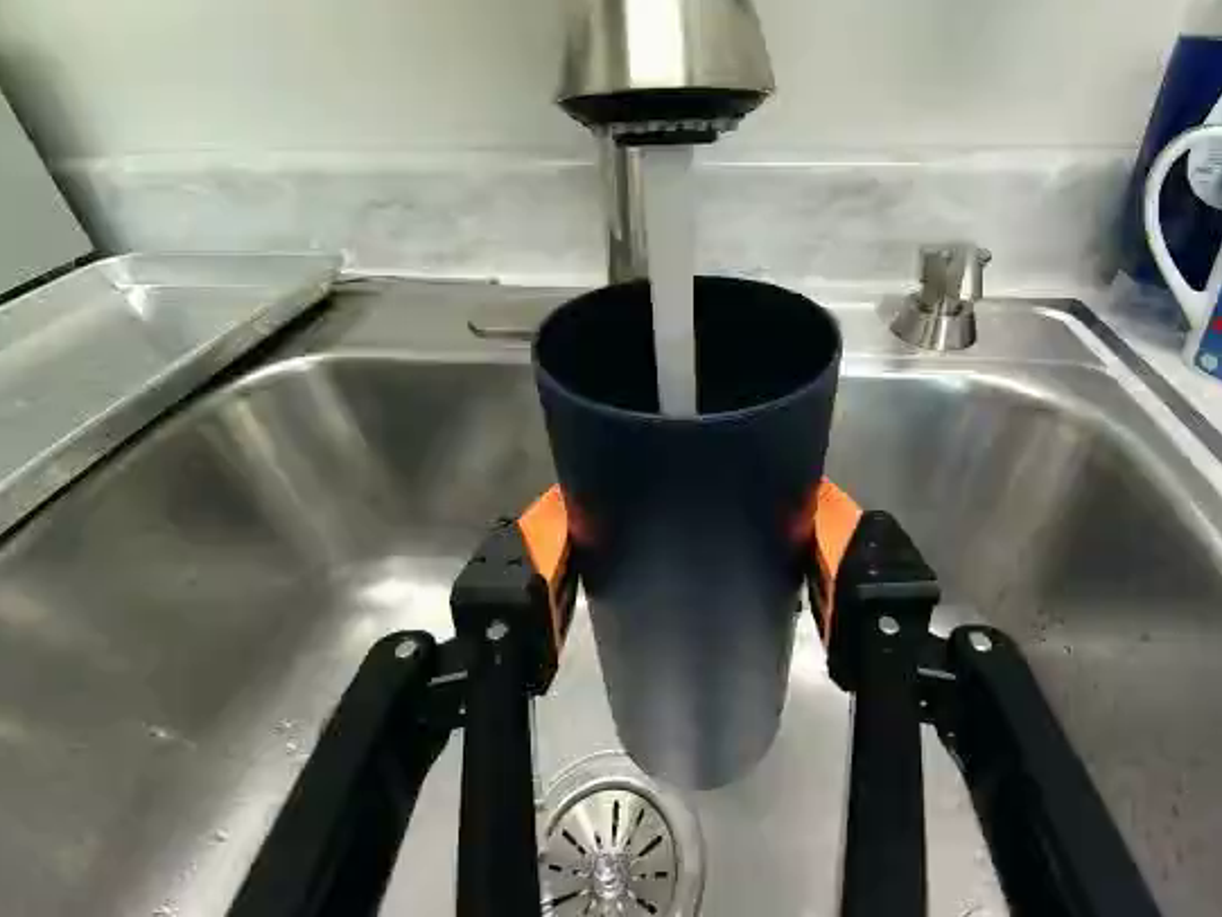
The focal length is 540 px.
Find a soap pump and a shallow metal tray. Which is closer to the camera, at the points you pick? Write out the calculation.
Soap pump: pixel (940, 297), depth ≈ 33.6 cm
Shallow metal tray: pixel (114, 376), depth ≈ 42.8 cm
Compare the depths: 33.6 < 42.8
Closer: soap pump
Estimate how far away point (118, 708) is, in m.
0.27
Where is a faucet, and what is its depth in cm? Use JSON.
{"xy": [662, 14], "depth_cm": 11.2}
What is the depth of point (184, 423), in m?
0.32
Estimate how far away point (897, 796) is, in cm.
9.0
